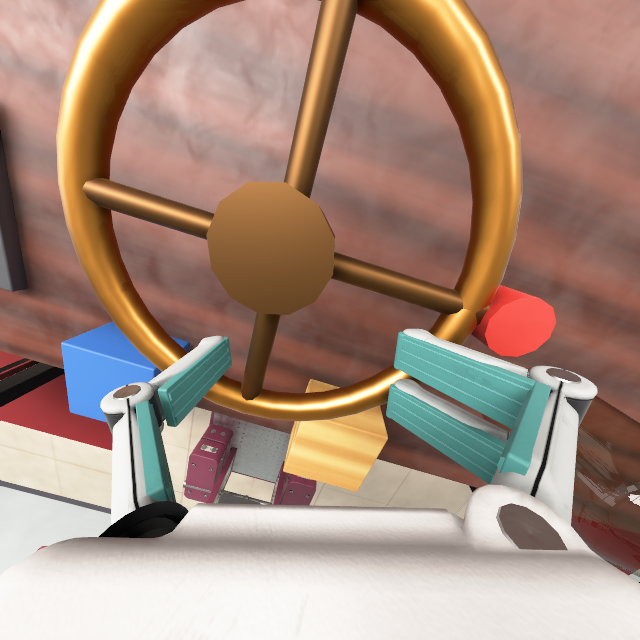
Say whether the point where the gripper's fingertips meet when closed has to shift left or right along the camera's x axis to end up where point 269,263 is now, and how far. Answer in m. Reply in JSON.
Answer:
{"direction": "left", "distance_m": 0.020}

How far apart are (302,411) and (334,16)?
158mm

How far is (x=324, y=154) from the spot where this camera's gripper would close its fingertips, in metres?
0.178

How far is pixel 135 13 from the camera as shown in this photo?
0.246 feet

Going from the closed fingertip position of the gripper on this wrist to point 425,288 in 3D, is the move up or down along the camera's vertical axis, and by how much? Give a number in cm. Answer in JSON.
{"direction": "up", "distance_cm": 3.3}

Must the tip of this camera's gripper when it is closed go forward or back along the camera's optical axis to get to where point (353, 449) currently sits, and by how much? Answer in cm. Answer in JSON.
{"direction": "forward", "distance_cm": 11.3}

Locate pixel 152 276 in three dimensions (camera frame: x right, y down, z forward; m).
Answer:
(-0.182, -0.047, 0.250)

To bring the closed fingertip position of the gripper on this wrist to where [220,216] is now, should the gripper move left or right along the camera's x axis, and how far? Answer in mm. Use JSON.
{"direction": "left", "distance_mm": 36}

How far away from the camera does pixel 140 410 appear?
2.94 inches

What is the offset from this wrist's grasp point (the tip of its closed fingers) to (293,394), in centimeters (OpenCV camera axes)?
(-1.7, 2.5, 0.8)

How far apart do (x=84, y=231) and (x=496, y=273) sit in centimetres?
17.7

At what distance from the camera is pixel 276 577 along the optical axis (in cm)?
2.7

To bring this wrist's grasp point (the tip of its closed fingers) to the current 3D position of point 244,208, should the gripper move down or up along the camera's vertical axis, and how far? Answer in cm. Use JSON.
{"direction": "up", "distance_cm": 5.8}

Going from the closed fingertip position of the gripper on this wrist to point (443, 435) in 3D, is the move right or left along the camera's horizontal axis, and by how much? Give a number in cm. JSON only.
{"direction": "right", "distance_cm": 4.9}

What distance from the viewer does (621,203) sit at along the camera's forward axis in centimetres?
19.9

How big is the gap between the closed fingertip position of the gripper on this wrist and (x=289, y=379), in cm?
17.2

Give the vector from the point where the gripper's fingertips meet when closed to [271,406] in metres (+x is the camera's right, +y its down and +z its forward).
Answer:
(-0.029, 0.029, 0.002)

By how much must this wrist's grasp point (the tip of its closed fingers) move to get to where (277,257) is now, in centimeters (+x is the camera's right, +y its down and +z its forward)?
(-1.7, -4.2, -4.4)

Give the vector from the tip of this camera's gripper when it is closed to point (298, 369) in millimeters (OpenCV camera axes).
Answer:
(-28, 41, 152)

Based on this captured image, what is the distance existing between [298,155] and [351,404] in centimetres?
11.7
